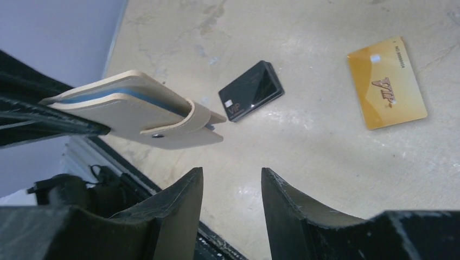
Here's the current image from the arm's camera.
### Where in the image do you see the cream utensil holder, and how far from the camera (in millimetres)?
cream utensil holder not visible

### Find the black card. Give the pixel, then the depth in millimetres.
(251, 90), 337 millimetres

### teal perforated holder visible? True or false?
false

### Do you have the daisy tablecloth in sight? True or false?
false

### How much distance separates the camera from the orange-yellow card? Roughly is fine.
around 248 millimetres

